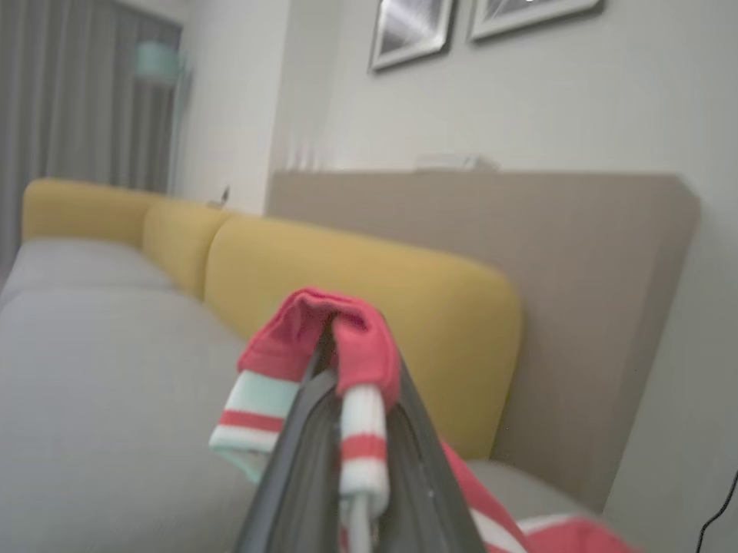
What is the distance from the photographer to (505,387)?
2.575 ft

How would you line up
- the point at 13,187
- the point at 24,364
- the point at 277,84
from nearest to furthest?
1. the point at 24,364
2. the point at 277,84
3. the point at 13,187

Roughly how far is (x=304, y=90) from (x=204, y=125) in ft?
3.491

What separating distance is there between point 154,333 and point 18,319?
34.0cm

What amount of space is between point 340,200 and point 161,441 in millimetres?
961

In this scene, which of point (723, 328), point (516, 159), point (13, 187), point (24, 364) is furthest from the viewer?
point (13, 187)

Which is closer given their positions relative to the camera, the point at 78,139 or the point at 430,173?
the point at 430,173

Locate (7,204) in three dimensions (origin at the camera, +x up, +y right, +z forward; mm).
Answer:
(523, -2598, 2521)

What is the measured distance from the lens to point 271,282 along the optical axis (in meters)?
1.029

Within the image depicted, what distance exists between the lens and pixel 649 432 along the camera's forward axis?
823mm

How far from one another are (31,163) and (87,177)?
14.00 inches

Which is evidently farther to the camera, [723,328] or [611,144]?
[611,144]

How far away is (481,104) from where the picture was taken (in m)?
1.207

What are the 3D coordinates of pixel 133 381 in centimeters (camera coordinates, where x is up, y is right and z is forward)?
(-18.8, -42.2, 64.1)

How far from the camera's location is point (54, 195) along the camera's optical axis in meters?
2.064

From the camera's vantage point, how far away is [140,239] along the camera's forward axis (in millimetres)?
2311

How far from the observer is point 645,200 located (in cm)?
64.9

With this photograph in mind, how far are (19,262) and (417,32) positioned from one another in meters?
1.798

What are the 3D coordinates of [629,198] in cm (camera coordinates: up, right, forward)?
(13.7, 45.6, 66.5)

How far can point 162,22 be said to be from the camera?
9.710 ft

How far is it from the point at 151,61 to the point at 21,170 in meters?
1.233

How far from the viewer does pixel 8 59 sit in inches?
93.93

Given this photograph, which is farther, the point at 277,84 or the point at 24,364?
the point at 277,84
